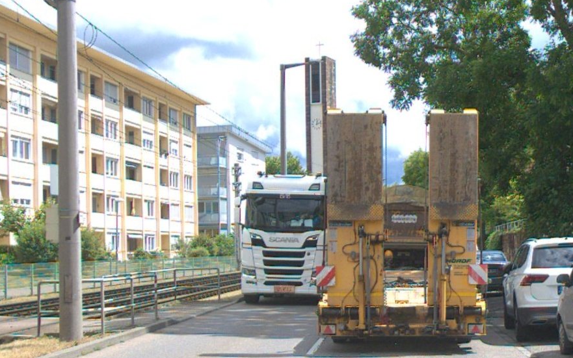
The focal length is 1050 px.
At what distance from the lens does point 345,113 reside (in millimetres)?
15354

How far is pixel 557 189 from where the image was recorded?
2544cm

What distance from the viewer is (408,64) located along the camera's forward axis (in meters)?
31.1

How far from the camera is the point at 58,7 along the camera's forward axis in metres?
17.5

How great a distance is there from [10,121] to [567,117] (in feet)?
151

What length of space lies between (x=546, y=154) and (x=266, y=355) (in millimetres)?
13085

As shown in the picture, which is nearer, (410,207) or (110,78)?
(410,207)

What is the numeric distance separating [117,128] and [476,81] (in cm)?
5582

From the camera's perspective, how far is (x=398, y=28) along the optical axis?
33.3 m

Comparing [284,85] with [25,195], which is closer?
[284,85]

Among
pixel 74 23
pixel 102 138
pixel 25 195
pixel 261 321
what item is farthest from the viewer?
pixel 102 138

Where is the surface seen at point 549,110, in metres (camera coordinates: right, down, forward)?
(6.28, -1.58, 24.77)

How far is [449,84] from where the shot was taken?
27047mm

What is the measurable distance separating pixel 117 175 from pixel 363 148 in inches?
2650

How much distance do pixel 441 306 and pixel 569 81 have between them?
10.4m

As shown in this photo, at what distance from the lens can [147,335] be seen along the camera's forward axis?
19.2 m

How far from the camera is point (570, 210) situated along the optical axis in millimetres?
25317

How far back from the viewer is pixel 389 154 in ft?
50.9

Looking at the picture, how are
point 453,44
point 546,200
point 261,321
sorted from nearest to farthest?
point 261,321, point 546,200, point 453,44

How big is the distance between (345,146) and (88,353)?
183 inches

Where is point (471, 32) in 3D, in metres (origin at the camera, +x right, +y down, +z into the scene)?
(6.03, -4.59, 34.16)

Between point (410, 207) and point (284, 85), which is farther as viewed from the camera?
point (284, 85)

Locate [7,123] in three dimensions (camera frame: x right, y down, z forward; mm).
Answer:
(-16093, -3017, 63961)
